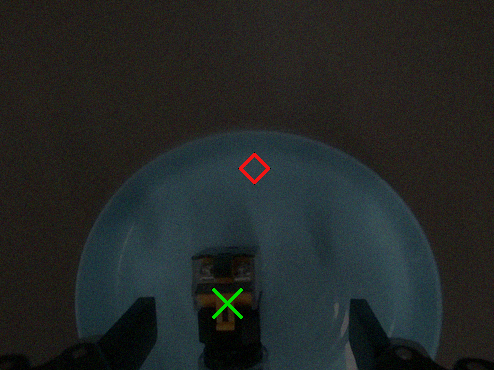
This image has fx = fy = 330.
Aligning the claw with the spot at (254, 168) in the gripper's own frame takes zero millimetres to the right and seventy-four millimetres up.
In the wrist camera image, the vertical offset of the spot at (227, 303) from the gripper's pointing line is fourteen millimetres up.
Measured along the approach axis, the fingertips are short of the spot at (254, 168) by fourteen millimetres.
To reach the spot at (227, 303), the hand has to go left.
